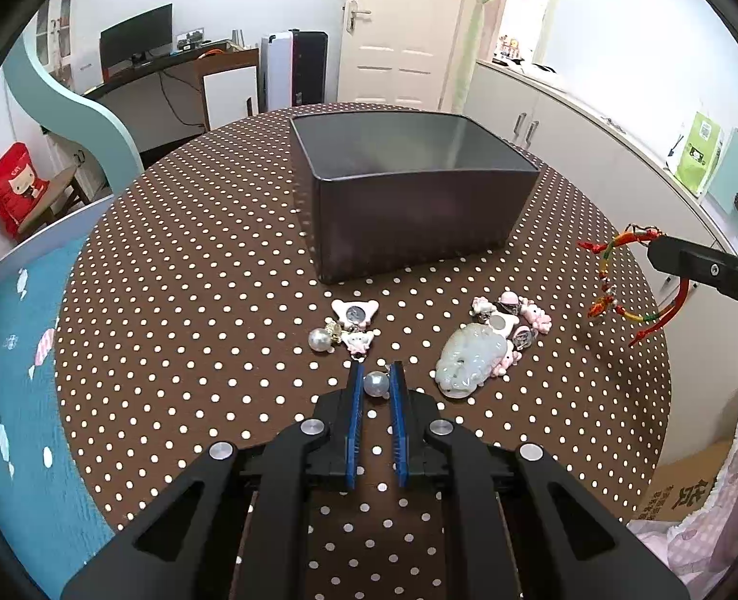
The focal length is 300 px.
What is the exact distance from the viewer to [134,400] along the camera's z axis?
11.0cm

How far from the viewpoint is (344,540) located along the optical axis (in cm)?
9.0

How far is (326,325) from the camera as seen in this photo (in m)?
0.150

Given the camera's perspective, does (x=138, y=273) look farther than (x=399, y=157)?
No

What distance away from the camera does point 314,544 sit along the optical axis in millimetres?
87

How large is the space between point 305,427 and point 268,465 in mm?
18

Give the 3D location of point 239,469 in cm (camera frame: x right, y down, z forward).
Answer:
(-3.5, 4.5, 6.3)

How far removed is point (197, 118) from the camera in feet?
4.874

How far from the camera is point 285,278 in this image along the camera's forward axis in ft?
0.548

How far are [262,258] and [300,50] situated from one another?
1.585 m

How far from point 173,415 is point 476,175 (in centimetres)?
19.5

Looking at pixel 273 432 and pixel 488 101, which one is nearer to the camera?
pixel 273 432

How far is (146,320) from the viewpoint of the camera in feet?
0.455

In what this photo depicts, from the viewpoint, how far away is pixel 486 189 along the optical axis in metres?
0.150

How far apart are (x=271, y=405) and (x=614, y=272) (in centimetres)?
30.3

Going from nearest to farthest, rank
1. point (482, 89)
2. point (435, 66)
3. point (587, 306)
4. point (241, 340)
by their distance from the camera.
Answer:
point (241, 340) < point (587, 306) < point (482, 89) < point (435, 66)

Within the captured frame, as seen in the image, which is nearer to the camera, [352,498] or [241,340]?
[352,498]

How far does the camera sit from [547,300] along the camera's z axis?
0.581 ft

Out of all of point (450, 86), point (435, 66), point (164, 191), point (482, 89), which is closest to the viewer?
point (164, 191)

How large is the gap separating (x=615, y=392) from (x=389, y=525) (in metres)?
0.162

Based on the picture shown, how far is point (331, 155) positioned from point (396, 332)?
0.136 metres

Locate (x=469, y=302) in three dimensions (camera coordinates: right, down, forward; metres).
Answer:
(0.060, 0.001, 0.170)

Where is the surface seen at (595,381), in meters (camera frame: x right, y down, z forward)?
(0.143, 0.052, 0.141)
